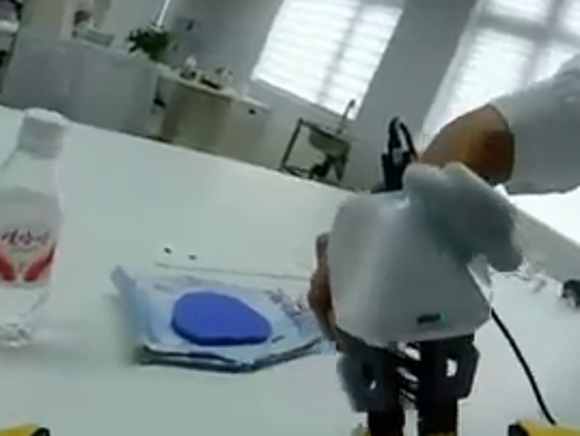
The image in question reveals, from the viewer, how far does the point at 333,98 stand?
151.69 inches

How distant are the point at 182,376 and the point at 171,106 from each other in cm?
427.5

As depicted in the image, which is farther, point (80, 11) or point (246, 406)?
point (80, 11)

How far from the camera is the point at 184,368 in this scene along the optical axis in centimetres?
37.0

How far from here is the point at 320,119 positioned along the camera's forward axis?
391.6 cm

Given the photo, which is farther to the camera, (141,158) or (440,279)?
(141,158)

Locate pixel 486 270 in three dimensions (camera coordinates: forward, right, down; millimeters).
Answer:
(174, 81, 21)

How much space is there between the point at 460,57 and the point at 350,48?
1147 mm

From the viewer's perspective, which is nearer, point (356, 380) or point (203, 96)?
point (356, 380)

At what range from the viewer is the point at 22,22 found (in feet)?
7.248

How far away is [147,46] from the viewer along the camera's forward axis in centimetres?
346.9

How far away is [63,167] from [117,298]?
367 mm

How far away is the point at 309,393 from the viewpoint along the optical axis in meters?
0.408

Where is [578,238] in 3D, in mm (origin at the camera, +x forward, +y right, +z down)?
(2181, 1621, 101)

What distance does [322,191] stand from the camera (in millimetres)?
1384

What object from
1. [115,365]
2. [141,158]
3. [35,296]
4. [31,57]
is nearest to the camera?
[35,296]

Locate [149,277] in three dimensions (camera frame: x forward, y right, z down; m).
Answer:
(0.452, -0.145, 0.061)

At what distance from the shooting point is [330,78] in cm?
390.9

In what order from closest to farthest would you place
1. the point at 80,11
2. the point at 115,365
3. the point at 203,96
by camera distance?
the point at 115,365 < the point at 80,11 < the point at 203,96

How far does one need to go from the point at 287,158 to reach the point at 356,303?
3.503m

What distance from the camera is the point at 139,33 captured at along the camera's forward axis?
3.429 m

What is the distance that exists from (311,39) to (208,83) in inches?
48.12

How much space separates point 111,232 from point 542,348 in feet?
2.755
